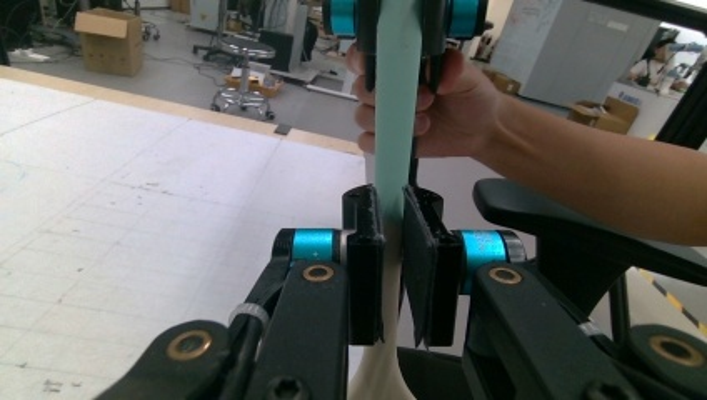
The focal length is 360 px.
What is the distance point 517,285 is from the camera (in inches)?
2.67

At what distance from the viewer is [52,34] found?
2895 millimetres

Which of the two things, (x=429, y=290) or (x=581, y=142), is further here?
(x=581, y=142)

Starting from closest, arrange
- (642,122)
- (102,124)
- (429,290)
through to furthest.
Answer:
1. (429,290)
2. (102,124)
3. (642,122)

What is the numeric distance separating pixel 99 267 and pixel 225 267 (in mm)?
81

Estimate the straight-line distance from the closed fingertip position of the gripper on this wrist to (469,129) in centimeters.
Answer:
18.2

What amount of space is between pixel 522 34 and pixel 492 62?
24.60 inches

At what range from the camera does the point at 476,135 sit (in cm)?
27.5

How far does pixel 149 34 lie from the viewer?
3.794 metres

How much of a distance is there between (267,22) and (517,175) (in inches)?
151.23

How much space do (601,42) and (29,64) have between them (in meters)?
6.007

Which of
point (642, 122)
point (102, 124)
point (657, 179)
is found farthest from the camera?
point (642, 122)

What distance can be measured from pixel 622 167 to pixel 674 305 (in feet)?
5.669

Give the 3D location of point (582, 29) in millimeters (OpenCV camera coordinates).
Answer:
(3071, -2295, 4813)

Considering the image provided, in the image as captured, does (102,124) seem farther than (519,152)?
Yes

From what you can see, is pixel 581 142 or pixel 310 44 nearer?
pixel 581 142

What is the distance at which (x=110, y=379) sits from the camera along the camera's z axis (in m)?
0.181

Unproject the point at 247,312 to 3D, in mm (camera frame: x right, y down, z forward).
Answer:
(-19, 20, 64)

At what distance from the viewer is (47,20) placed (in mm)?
2952

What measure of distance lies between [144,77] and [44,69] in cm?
56.9

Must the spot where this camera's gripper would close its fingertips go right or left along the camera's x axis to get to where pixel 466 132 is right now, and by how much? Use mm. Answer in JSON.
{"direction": "right", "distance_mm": 74}

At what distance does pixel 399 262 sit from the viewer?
104 mm

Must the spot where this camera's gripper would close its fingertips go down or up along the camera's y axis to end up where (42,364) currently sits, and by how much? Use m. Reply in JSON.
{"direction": "down", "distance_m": 0.075}

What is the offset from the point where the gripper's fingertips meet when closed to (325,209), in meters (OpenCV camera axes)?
(-0.038, 0.002, 0.256)

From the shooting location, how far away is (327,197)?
393 mm

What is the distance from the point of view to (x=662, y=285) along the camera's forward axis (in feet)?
5.345

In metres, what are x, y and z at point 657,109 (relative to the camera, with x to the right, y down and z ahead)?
(3.006, -0.900, 3.549)
